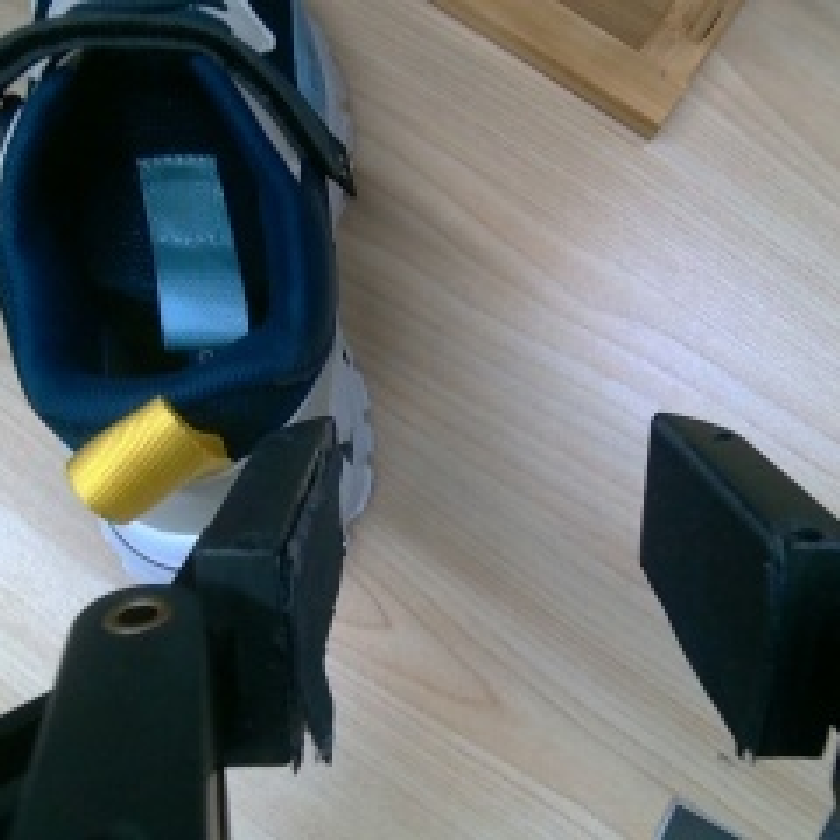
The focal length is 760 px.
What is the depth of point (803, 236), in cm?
26.4
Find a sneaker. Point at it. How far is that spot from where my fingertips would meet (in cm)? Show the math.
Where the fingertips would meet: pixel (493, 464), depth ≈ 11.2 cm
Sneaker: pixel (173, 134), depth ≈ 19.9 cm
Ahead = object depth - fingertip depth = 19.9 - 11.2 = 8.7 cm
Right of the fingertips ≈ -7.7 cm
Down from the fingertips ≈ -8.1 cm
Straight-line distance = sqrt(ahead^2 + right^2 + down^2) = sqrt(8.7^2 + (-7.7)^2 + (-8.1)^2) = 14.2 cm
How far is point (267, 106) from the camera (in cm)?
16.9
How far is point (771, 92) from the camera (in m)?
0.27
